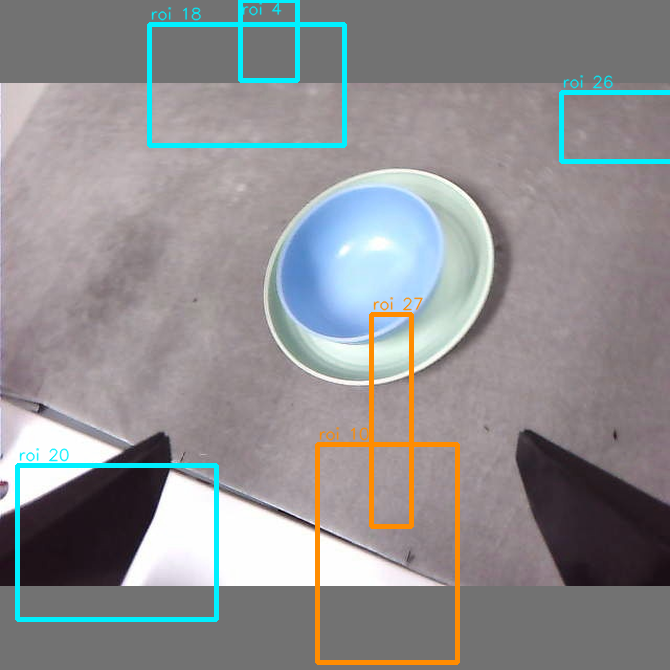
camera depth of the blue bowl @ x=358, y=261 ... 44 centimeters
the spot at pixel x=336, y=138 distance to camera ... 50 centimeters
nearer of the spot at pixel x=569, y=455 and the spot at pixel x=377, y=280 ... the spot at pixel x=569, y=455
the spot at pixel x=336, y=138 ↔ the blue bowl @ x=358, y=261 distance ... 16 centimeters
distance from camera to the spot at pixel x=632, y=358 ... 33 centimeters
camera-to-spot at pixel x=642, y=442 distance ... 31 centimeters
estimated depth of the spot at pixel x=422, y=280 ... 40 centimeters
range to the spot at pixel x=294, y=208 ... 49 centimeters
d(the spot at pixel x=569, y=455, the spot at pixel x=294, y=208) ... 43 centimeters
